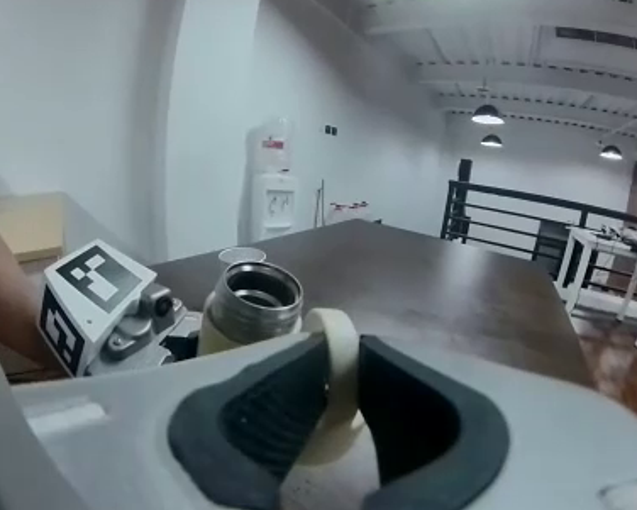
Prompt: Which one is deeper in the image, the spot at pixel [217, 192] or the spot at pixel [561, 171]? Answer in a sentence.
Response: The spot at pixel [561, 171] sits farther back.

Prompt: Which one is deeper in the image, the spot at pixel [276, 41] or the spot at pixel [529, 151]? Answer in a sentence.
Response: The spot at pixel [529, 151] sits farther back.

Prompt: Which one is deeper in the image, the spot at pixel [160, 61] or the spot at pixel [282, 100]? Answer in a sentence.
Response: The spot at pixel [282, 100] sits farther back.

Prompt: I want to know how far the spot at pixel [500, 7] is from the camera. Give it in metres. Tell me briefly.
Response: Somewhere near 1.34 m.

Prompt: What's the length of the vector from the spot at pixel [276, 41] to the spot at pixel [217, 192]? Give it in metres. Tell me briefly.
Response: Looks like 1.37 m.

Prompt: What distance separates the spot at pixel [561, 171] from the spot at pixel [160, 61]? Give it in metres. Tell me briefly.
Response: Around 6.46 m, point to point.

